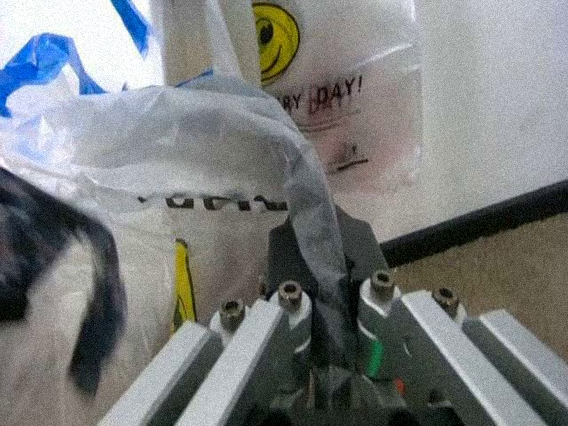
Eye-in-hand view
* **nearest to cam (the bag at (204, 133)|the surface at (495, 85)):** bag at (204, 133)
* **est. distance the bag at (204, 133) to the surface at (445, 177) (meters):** 0.41
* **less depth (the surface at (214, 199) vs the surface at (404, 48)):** surface at (214, 199)
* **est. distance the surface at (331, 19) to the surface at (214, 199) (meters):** 0.21
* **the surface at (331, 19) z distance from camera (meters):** 0.28
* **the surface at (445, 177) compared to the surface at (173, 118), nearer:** surface at (173, 118)
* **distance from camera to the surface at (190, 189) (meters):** 0.14
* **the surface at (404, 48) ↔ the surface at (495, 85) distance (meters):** 0.18
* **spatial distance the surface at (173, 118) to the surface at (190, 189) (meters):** 0.03
